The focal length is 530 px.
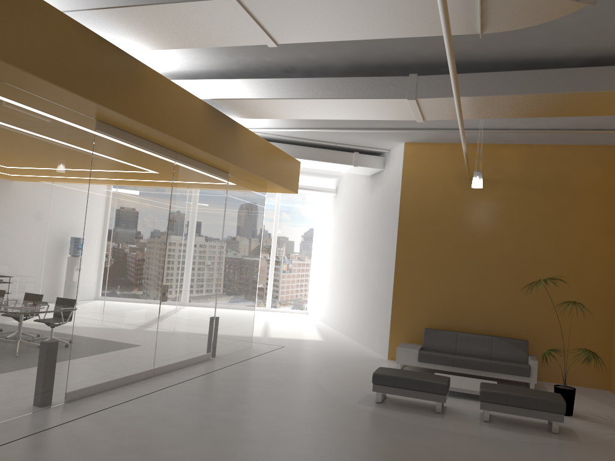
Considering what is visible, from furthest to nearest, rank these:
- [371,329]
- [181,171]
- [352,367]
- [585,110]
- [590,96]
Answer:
[371,329] → [352,367] → [181,171] → [585,110] → [590,96]

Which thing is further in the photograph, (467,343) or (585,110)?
(467,343)

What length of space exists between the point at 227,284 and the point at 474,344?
473 centimetres

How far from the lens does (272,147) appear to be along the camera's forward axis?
10.0 meters

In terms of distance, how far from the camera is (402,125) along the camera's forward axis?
9.81m

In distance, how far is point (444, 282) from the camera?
420 inches

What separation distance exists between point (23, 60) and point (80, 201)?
1.85m

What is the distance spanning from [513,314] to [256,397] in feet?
18.5

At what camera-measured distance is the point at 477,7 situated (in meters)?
4.50

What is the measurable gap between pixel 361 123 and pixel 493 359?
4.88 metres

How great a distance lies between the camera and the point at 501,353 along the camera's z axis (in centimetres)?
977

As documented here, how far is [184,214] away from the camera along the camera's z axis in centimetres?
821

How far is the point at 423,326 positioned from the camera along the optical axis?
35.1 feet

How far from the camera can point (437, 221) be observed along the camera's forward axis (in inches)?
425

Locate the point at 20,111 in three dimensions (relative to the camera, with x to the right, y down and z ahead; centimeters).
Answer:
(-282, -117, 524)

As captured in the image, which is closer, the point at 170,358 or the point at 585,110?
the point at 585,110

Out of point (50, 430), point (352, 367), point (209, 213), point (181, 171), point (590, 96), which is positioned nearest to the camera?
point (50, 430)

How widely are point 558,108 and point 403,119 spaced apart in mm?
2028

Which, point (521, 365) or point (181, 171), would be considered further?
point (521, 365)

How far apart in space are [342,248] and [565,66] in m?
9.19

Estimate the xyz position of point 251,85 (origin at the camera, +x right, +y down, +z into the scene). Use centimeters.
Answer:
(-78, -203, 747)

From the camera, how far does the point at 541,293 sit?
1008 centimetres

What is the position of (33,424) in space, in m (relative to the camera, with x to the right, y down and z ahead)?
(-2.72, 1.92, 5.29)
